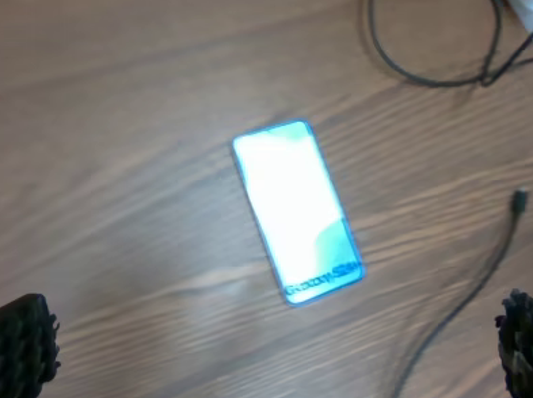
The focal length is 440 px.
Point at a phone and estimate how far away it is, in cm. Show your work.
Position in the image: (305, 230)
Opposite edges: (267, 127), (327, 293)
Span in the image = sqrt((327 - 267)^2 + (293 - 127)^2) = 177 px
Real span: about 15.8 cm
Distance from the camera = focal length * real span / span in the image = 440 * 15.8 / 177 = 39.3 cm
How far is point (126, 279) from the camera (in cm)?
36.5
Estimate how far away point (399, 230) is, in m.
0.417
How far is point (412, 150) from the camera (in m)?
0.442
